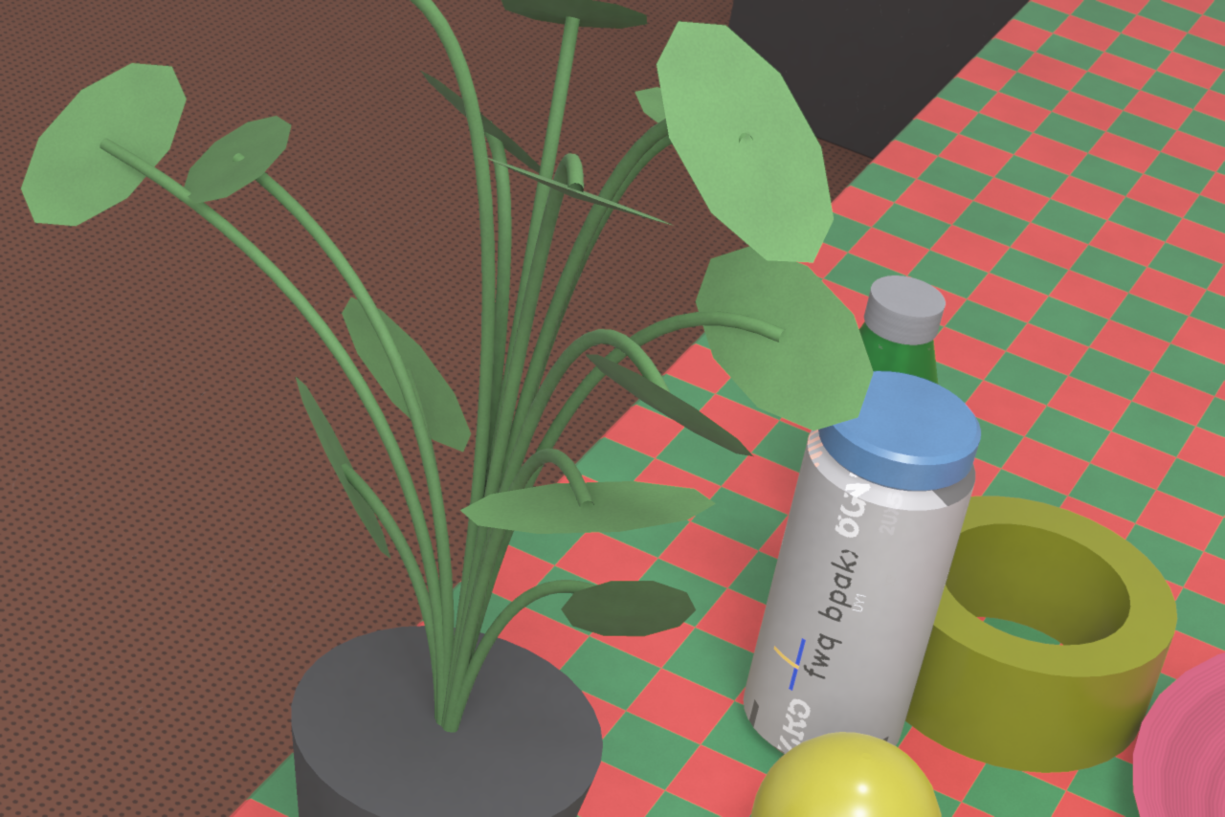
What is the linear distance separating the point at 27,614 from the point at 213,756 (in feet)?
0.693

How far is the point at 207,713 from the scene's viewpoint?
2189mm

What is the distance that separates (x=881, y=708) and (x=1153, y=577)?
14.3cm

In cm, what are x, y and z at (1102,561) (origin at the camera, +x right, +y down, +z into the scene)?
(19.4, 6.1, 114.6)

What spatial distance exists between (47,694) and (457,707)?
4.322 ft

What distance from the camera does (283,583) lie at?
2334 mm

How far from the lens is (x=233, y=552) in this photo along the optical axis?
2.356m

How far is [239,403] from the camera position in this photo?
253.2 centimetres

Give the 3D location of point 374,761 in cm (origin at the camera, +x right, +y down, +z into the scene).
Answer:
(-7.5, 11.1, 90.9)

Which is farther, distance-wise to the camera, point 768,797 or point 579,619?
point 768,797

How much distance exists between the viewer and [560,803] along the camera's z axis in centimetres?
90.8

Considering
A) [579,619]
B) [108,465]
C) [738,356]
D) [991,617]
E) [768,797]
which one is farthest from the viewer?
[108,465]

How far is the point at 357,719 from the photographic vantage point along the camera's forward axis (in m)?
0.924

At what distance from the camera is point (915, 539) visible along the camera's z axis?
1020mm

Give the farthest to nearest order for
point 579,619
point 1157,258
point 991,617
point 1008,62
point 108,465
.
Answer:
point 108,465 → point 1008,62 → point 1157,258 → point 991,617 → point 579,619

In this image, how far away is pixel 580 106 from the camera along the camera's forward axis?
10.150 ft

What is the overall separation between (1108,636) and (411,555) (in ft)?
1.033

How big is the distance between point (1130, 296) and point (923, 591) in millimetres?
426

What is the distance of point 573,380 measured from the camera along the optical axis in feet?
8.701

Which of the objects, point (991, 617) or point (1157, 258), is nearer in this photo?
point (991, 617)

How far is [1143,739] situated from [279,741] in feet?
3.857

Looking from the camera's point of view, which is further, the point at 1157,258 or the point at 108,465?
the point at 108,465

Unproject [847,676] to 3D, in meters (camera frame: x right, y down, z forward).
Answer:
(0.086, 0.098, 1.053)
